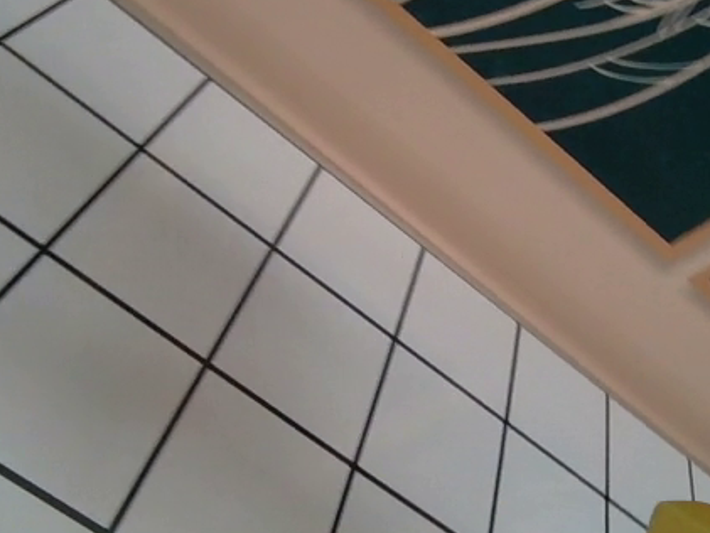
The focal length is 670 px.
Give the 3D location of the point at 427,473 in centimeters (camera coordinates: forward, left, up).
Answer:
(39.5, -4.3, -12.2)

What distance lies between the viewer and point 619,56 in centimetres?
42.8

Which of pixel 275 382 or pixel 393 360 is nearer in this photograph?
pixel 275 382

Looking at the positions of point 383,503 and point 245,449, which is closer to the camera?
point 245,449

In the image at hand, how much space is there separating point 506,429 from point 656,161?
0.206 m

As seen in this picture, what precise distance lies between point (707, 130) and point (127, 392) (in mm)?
386

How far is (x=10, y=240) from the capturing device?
1.025 feet

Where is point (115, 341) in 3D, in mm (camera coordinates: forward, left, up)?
(318, 118, -37)

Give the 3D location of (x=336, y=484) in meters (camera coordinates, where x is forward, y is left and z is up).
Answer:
(0.351, 0.010, -0.116)

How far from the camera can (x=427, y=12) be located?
441 mm

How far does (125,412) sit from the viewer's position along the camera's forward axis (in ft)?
0.992

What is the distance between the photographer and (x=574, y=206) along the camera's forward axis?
49.8 centimetres

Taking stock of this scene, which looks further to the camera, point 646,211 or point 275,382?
point 646,211

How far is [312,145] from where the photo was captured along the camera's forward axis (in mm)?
497

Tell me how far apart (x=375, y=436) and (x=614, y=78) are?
26.9 cm

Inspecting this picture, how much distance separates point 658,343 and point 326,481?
0.333 metres

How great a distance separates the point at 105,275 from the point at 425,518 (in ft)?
0.727

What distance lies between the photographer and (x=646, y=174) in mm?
470

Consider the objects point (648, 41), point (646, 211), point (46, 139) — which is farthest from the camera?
point (646, 211)

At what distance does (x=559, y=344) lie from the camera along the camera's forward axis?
555 mm

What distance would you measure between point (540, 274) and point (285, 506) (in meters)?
0.301

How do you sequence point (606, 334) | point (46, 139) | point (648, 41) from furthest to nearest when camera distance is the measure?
point (606, 334) → point (648, 41) → point (46, 139)

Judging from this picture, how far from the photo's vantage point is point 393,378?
1.380 feet
